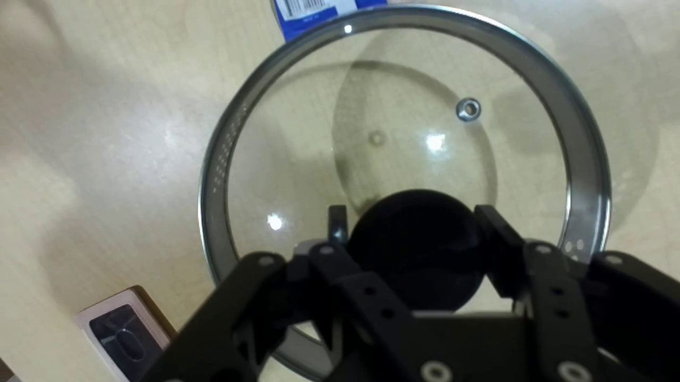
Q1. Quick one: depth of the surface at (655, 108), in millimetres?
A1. 257

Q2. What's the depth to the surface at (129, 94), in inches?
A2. 11.7

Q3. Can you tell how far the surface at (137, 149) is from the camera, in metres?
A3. 0.311

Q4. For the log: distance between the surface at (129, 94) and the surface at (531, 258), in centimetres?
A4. 29.8

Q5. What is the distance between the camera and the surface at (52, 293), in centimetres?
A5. 37.0

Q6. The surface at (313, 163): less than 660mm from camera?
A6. yes

